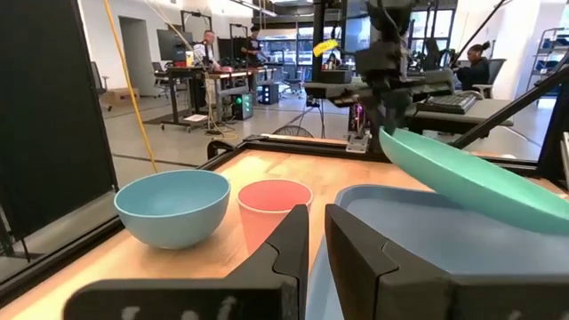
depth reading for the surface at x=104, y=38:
14 ft
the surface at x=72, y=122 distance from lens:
6 ft
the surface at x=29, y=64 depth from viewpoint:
6 ft
